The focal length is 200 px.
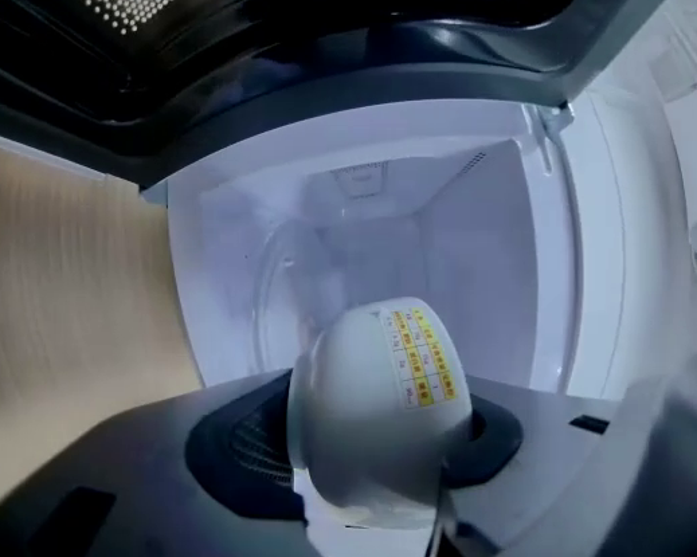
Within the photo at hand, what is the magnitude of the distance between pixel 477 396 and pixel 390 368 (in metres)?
0.038

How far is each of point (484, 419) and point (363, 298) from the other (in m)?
0.299

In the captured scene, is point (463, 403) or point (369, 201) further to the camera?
point (369, 201)

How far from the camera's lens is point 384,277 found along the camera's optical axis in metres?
0.346

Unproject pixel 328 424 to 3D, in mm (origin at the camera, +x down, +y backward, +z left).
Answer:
(52, -64, 7)

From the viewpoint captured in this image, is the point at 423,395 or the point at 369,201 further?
the point at 369,201

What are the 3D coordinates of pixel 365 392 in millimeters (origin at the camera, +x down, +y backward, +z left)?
(40, -65, -6)

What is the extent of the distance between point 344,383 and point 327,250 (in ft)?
0.919

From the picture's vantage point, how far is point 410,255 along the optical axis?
331mm

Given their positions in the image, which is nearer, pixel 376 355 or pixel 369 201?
pixel 376 355

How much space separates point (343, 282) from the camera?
351 mm

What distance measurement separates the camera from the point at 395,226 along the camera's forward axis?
1.067 feet

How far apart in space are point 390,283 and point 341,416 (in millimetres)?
294

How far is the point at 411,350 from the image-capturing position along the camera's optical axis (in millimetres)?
69

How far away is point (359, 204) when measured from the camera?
0.255 metres

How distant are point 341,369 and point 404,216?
29.3 centimetres

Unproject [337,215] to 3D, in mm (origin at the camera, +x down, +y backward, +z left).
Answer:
(-91, -283, 16)

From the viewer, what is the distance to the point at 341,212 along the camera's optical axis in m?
0.279

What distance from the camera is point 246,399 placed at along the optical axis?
68 millimetres

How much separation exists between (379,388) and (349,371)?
12 millimetres

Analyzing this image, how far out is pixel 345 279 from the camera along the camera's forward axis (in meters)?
0.352
